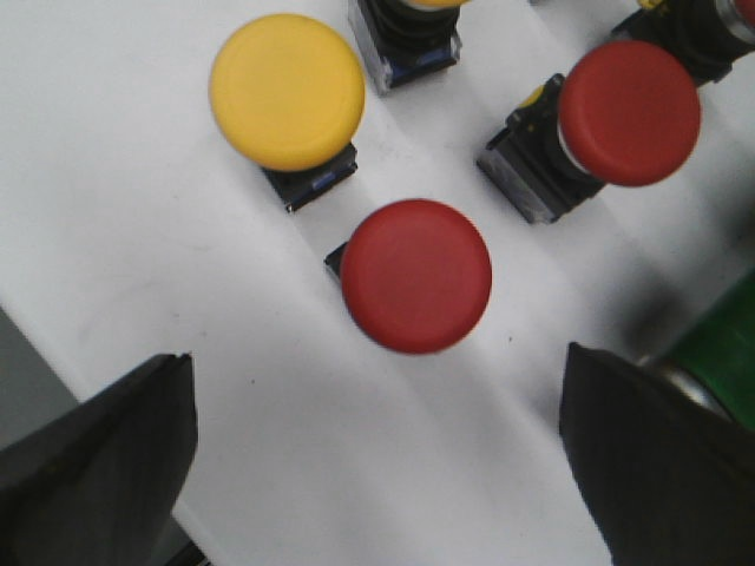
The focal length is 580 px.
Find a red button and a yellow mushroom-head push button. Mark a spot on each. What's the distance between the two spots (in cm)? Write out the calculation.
Red button: at (415, 265), depth ≈ 14.4 cm
Yellow mushroom-head push button: at (407, 38), depth ≈ 18.6 cm
Gap in the image plane ≈ 7.2 cm
Depth gap = 18.6 − 14.4 = 4.2 cm
Straight-line distance = √(gap in the image plane² + depth gap²) = √(7.2² + 4.2²) = 8.3 cm
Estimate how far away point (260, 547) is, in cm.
20.8
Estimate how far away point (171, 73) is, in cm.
21.5
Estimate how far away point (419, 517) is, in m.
0.215
